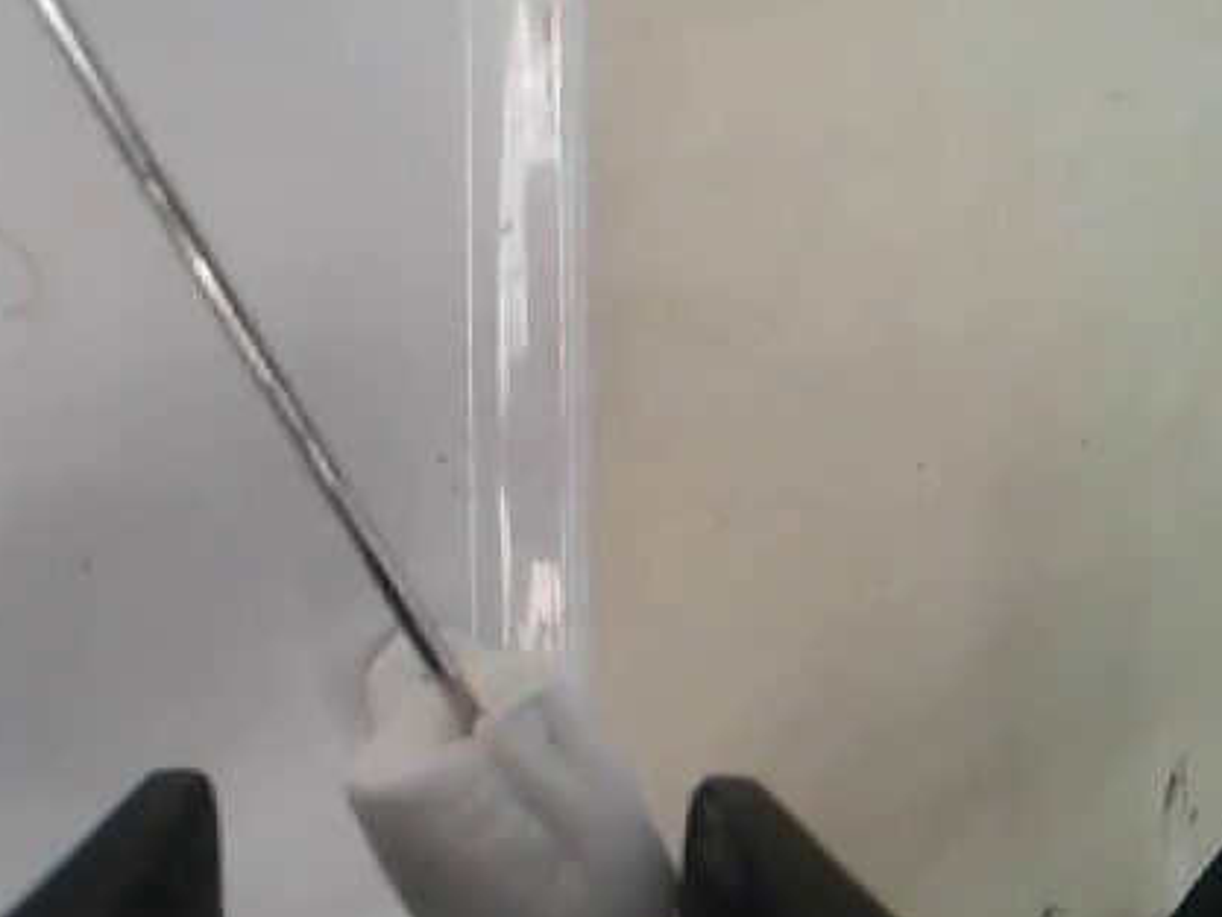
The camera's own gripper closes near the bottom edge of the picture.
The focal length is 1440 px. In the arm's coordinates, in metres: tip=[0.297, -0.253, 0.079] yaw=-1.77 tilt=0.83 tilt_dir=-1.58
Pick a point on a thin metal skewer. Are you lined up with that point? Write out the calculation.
Thin metal skewer: at (420, 628)
Where the gripper would land if it went straight down: (464, 875)
Offset right in the picture ≈ 0.068 m, after correcting for the viewing angle (in raw pixels, the point is left of the landing spot)
Offset up in the picture ≈ -0.011 m, after correcting for the viewing angle (in raw pixels, the point is above the landing spot)
Picture right, in the arm's axes = (cos(yaw), sin(yaw)) = (cos(-1.77), sin(-1.77)) = (-0.198, -0.980)
Picture up, in the arm's axes = (-sin(yaw), cos(yaw)) = (0.980, -0.198)
Move = offset right × picture right + offset up × picture up = 0.068 × (-0.198, -0.980) + (-0.011) × (0.980, -0.198) = (-0.024, -0.064) m
Target = tip + move = (0.297, -0.253) + (-0.024, -0.064) = (0.273, -0.317) m
Distance to move = √((-0.024)² + (-0.064)²) = 0.068 m
Lined up (within 0.02 m)? 0.068 ≥ 0.02, so no
